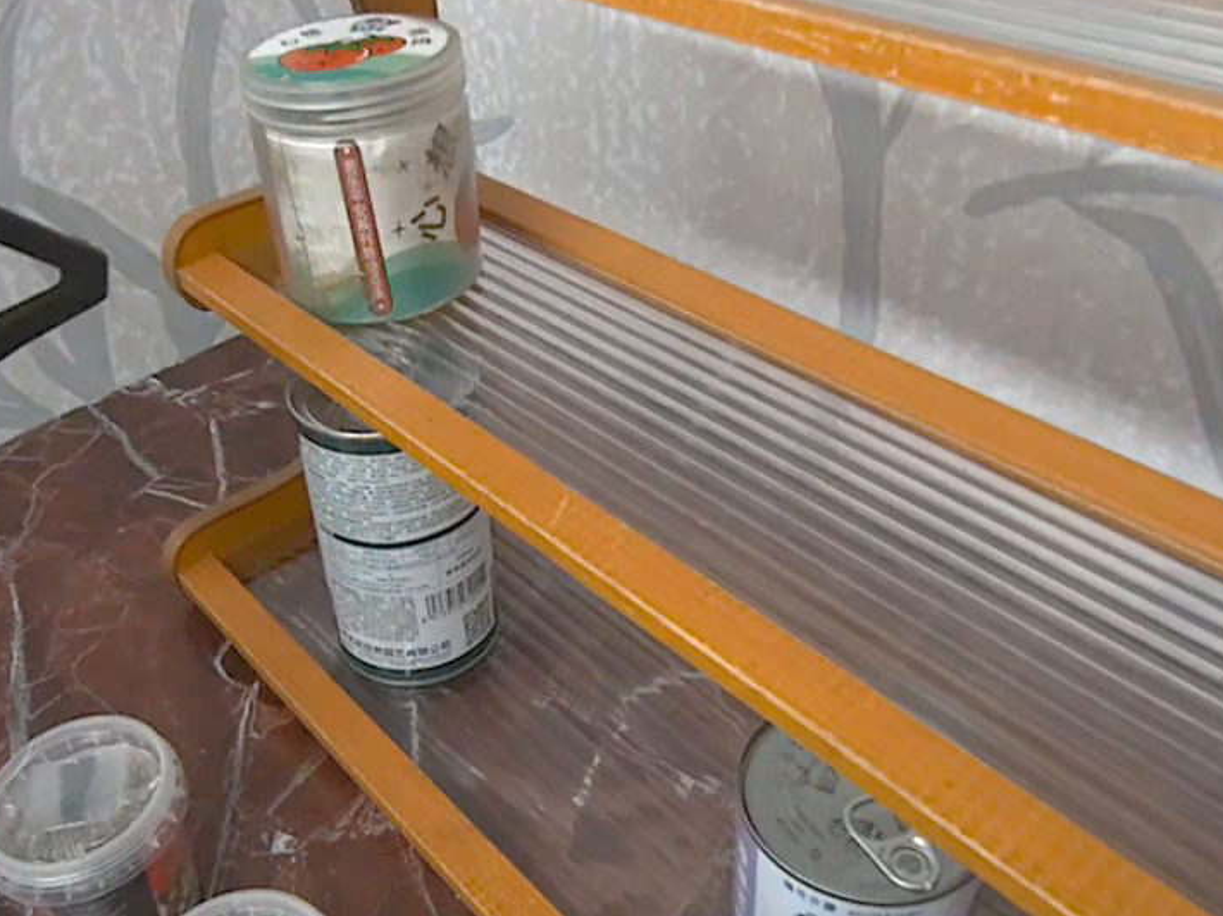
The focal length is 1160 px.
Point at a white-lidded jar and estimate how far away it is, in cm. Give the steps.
Location: (360, 83)
Edges: (263, 180), (475, 156)
Size in pixels = sqrt((475 - 263)^2 + (180 - 156)^2) = 213 px
Real size: about 8.0 cm
Depth = focal length * real size / size in pixels = 1160 * 8.0 / 213 = 43.6 cm
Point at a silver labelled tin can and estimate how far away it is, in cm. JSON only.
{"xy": [853, 901], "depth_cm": 31.7}
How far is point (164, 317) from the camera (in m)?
0.823
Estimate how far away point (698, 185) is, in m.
0.701
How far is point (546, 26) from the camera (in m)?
0.738
